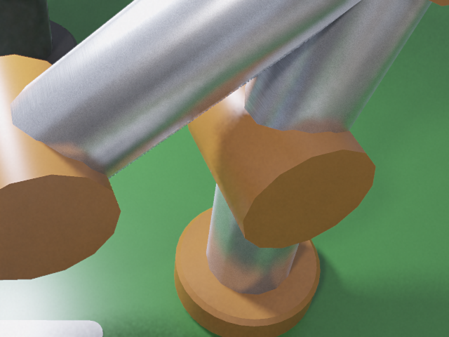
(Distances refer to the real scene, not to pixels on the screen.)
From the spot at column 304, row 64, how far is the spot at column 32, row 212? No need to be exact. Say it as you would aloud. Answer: seventeen centimetres
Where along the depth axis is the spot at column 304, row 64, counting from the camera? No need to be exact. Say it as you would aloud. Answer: thirty-five centimetres
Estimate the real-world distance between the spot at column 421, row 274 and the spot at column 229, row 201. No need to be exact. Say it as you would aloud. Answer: twenty-six centimetres
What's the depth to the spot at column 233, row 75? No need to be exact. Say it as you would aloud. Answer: thirty-three centimetres
